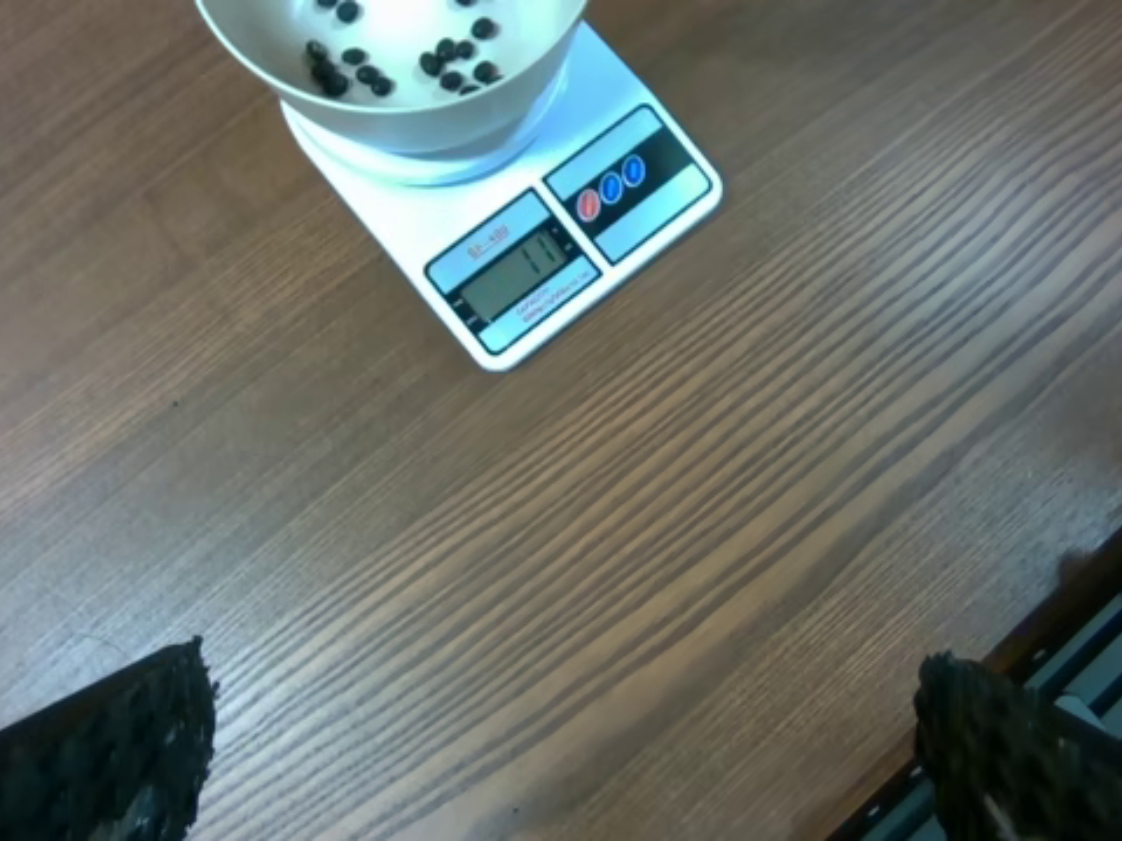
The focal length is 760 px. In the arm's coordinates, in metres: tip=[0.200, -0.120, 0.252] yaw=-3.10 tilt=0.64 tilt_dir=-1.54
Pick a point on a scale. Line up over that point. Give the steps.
Scale: at (536, 260)
Going straight down, the gripper lands at: (576, 598)
Error right in the image ≈ -0.020 m
Error up in the image ≈ 0.158 m
Image right, in the arm's axes = (cos(yaw), sin(yaw)) = (cos(-3.10), sin(-3.10)) = (-0.999, -0.042)
Image up, in the arm's axes = (-sin(yaw), cos(yaw)) = (0.042, -0.999)
Move = error right · image right + error up · image up = -0.020 · (-0.999, -0.042) + 0.158 · (0.042, -0.999) = (0.027, -0.157) m
Goal = tip + move = (0.200, -0.120) + (0.027, -0.157) = (0.227, -0.277) m
Length of the move = √(0.027² + (-0.157)²) = 0.159 m
Already lined up (within 0.02 m)? 0.159 ≥ 0.02, so no
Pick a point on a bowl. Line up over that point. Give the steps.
Bowl: at (419, 117)
Going straight down, the gripper lands at: (576, 598)
Error right in the image ≈ -0.060 m
Error up in the image ≈ 0.182 m
Image right, in the arm's axes = (cos(yaw), sin(yaw)) = (cos(-3.10), sin(-3.10)) = (-0.999, -0.042)
Image up, in the arm's axes = (-sin(yaw), cos(yaw)) = (0.042, -0.999)
Move = error right · image right + error up · image up = -0.060 · (-0.999, -0.042) + 0.182 · (0.042, -0.999) = (0.068, -0.179) m
Goal = tip + move = (0.200, -0.120) + (0.068, -0.179) = (0.268, -0.299) m
Length of the move = √(0.068² + (-0.179)²) = 0.191 m
Already lined up (within 0.02 m)? 0.191 ≥ 0.02, so no
